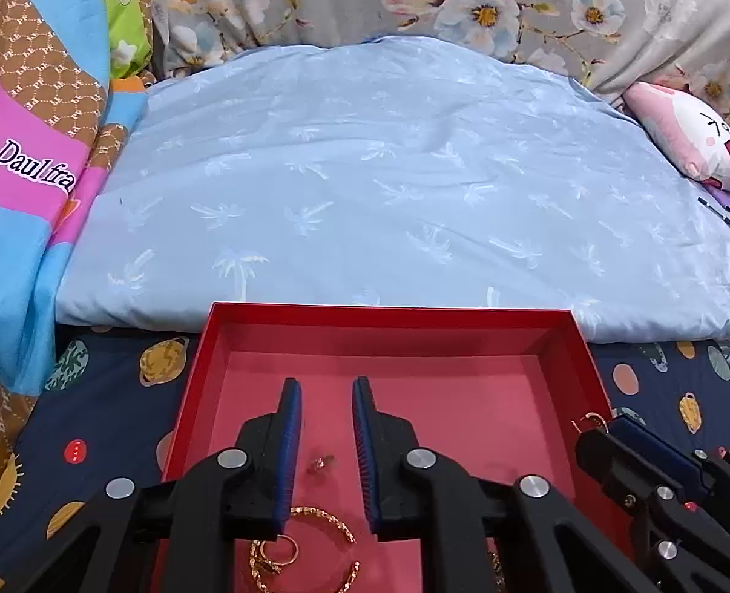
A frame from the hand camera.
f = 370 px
Q: In this picture, how far from the camera is the spot at pixel (255, 90), in centimetres? Digits only.
A: 55.8
Q: In this picture, how far from the camera is the spot at pixel (307, 146), in centimetres? Digits only.
A: 39.5
Q: In this picture, how far from the camera is the spot at pixel (388, 570), in centimetres? Digits only.
A: 15.7
Q: In this picture, how far from the camera is the spot at pixel (501, 32), in centimetres? Digits only.
A: 72.3
Q: In this picture, how far from the camera is the spot at pixel (628, 270), in centimetres? Digits only.
A: 30.1
